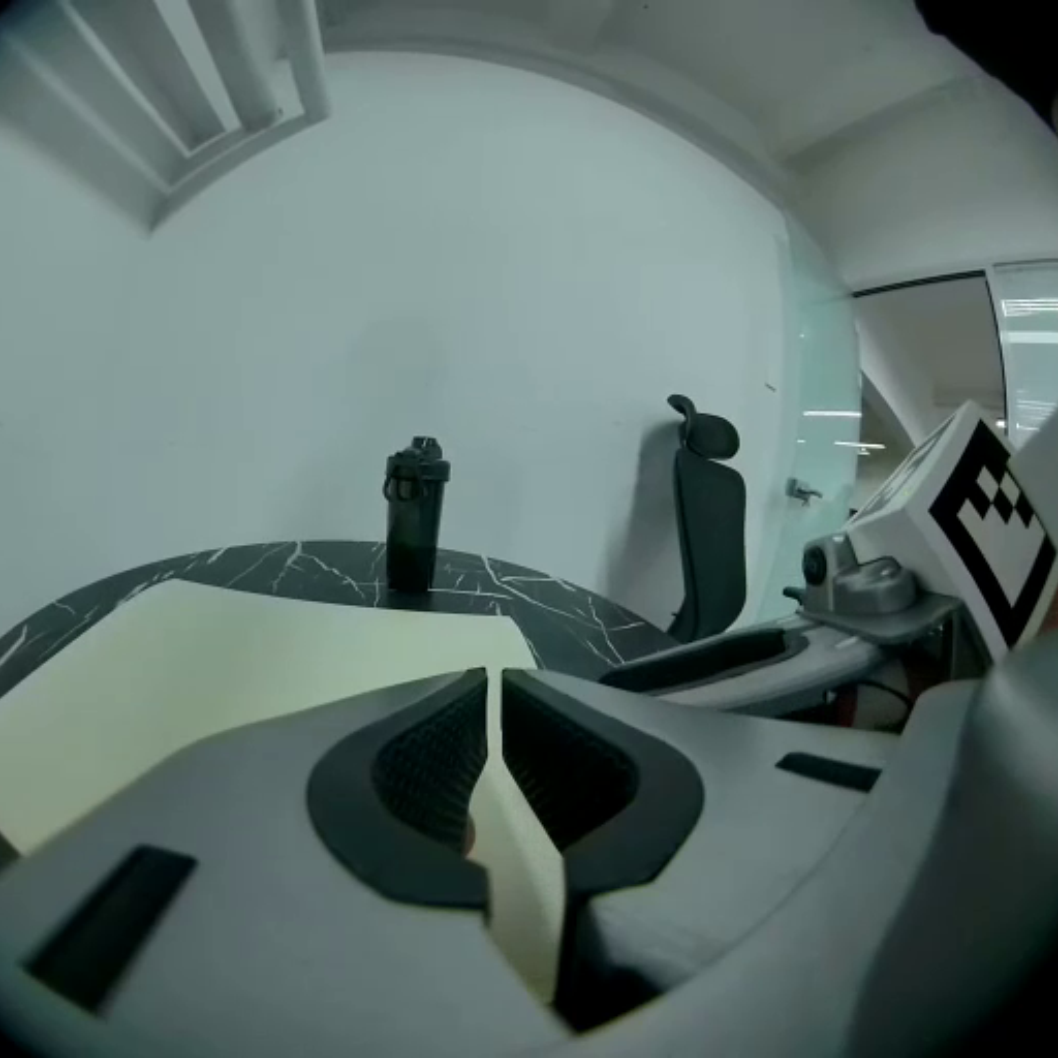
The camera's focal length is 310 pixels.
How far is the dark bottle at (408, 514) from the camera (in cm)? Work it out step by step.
Actual span ≈ 6.6 cm
Opposite edges: (387, 511), (438, 519)
Span in the image = √((438 - 387)² + (519 - 511)²) = 52 px
Depth = focal length · actual span / span in the image = 310 · 6.6 / 52 = 39.3 cm
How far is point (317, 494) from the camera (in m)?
0.720
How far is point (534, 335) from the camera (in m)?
0.779
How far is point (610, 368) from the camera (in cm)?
85.4
